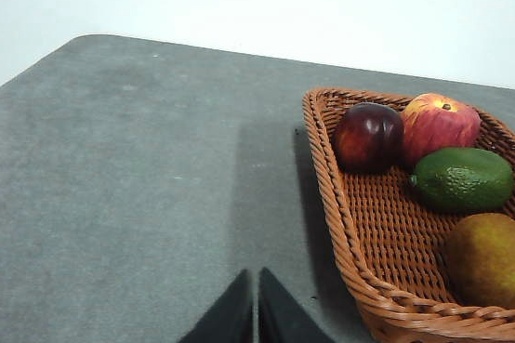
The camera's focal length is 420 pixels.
[request] Taking the small orange-brown fruit at (499, 261) as zero, is the gripper's sideways error toward the camera's left or right?
A: right
B: left
[reply] B
[request] Pulling the small orange-brown fruit at (499, 261) to centre it in the picture: is the trailing edge its right or left side?
A: left
B: right
[reply] B
